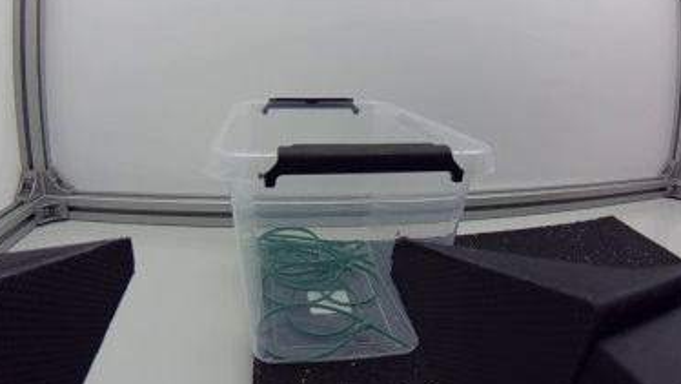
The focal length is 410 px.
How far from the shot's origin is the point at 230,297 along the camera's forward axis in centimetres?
41.4

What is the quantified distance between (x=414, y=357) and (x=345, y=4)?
1.573 feet

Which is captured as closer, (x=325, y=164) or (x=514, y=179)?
(x=325, y=164)

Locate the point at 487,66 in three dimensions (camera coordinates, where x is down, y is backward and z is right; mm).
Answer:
(-198, -635, 250)

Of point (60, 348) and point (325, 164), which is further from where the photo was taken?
point (325, 164)

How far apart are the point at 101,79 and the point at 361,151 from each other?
50.1 centimetres

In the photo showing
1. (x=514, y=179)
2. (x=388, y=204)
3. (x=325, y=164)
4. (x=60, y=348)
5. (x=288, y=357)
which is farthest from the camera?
(x=514, y=179)

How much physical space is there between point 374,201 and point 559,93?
59.9 cm

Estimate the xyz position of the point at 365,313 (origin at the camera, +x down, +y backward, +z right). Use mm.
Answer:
(92, -305, 21)

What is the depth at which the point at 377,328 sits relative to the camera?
31.3cm

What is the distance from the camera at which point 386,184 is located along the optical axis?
0.840 feet

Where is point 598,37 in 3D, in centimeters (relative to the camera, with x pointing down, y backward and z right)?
(-27.4, -65.9, 52.5)

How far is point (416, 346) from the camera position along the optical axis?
0.337 meters

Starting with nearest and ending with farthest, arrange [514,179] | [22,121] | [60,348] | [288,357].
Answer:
1. [60,348]
2. [288,357]
3. [22,121]
4. [514,179]

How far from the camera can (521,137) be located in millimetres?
688

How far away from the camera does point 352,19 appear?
1.883ft

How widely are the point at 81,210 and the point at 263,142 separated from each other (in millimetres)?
328

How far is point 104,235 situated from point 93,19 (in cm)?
33.2

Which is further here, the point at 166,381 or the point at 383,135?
the point at 383,135

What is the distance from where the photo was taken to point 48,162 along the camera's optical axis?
542mm

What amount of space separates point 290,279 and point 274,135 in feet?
0.845

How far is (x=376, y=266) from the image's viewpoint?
287mm

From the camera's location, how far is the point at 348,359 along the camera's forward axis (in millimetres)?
323
